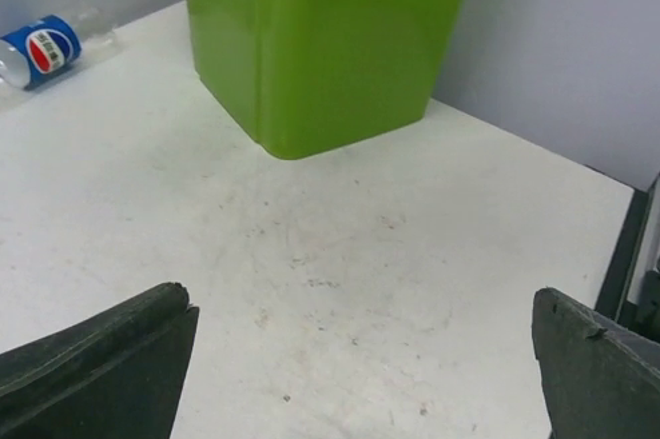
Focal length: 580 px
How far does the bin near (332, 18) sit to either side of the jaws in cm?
Left: 4 centimetres.

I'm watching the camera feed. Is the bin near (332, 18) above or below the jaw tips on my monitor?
Above.

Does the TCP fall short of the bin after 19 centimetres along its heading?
Yes.

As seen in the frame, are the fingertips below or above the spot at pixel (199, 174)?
Below.

